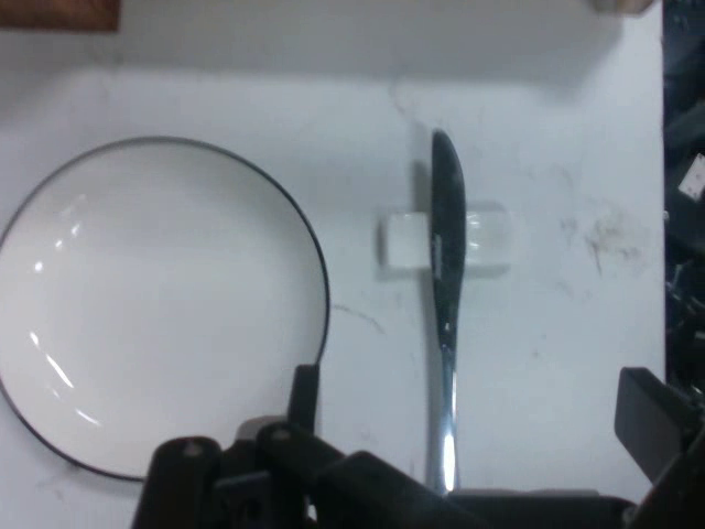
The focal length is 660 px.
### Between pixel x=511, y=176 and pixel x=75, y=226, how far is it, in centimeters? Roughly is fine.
Looks like 24 cm.

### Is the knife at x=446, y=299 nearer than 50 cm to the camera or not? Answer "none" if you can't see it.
Yes.

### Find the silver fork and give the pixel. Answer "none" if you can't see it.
none

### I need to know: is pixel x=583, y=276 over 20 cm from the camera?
Yes.

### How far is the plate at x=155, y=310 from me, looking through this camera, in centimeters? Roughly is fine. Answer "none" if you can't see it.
Somewhere near 37 cm.

